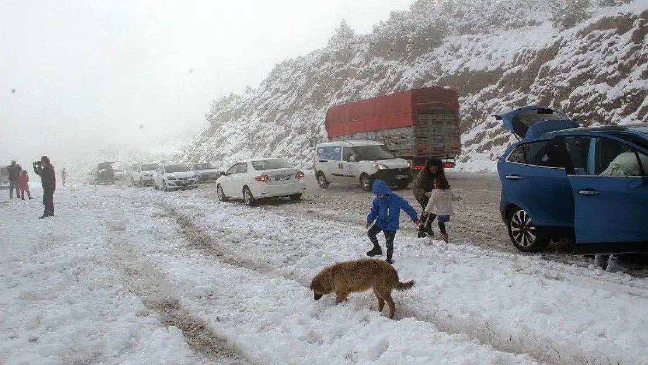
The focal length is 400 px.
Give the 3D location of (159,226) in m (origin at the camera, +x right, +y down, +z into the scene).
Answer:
(-4.11, 1.11, 9.95)

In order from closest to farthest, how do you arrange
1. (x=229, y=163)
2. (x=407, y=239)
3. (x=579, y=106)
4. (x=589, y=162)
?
1. (x=589, y=162)
2. (x=407, y=239)
3. (x=579, y=106)
4. (x=229, y=163)

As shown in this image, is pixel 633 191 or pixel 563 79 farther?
pixel 563 79

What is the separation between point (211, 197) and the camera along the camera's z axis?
16.4m

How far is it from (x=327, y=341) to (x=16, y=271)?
5.44 metres

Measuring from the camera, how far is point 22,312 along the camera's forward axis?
459 centimetres

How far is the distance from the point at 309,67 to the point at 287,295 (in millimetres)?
49236

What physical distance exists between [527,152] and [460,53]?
30.0m

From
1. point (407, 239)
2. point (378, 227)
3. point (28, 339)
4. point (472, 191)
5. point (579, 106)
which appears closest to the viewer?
point (28, 339)

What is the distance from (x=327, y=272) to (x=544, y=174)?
11.1ft

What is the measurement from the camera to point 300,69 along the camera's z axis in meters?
53.7

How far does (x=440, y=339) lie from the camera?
3.53 meters

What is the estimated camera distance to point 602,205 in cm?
450

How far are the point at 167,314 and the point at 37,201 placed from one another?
19433 mm

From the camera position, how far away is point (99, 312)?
4582mm

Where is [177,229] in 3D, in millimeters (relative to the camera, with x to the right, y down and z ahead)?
(-3509, 1135, 9539)

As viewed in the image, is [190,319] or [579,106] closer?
[190,319]

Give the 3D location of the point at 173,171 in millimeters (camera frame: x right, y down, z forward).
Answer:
(-8293, -610, 21844)

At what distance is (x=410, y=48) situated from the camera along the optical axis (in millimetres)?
37812

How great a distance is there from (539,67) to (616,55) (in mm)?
4652

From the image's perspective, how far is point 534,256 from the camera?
224 inches

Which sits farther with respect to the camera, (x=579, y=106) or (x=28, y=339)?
(x=579, y=106)

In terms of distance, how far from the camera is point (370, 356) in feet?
11.1
